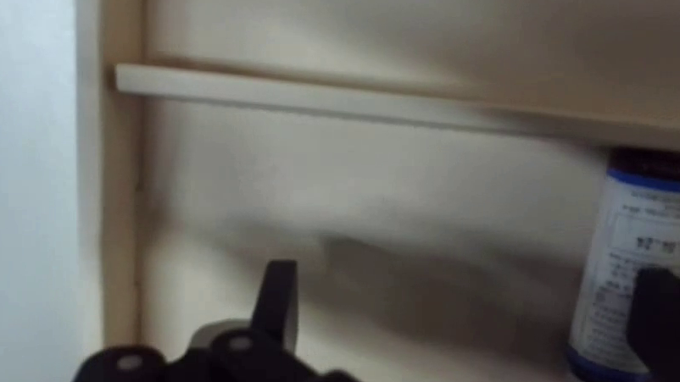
- Distance of point (332, 158) from the lens? Answer in a sentence.
- The camera is 17 cm from point (332, 158).
- Can you see a blue-banded bottle? (Y/N)
- Y
- Point (141, 39) is how far from the camera? Tell me briefly.
- Roughly 17 cm.
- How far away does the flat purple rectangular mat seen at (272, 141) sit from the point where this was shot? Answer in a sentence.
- This image doesn't seem to have a flat purple rectangular mat in it.
